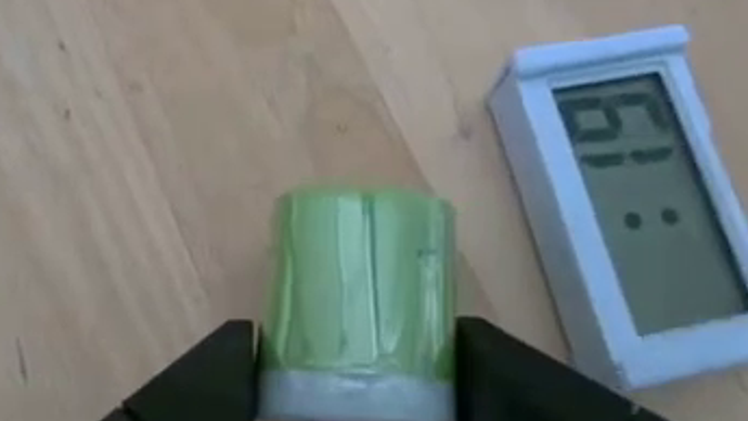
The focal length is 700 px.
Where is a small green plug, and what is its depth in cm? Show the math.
Position in the image: (360, 302)
Endpoints: (261, 365), (452, 368)
Size in the image = sqrt((452 - 261)**2 + (368 - 365)**2) = 191 px
True size ~ 2.6 cm
Depth = focal length * true size / size in the image = 700 * 2.6 / 191 = 9.5 cm
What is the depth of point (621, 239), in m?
0.12
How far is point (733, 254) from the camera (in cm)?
11.9
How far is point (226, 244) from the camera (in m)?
0.13
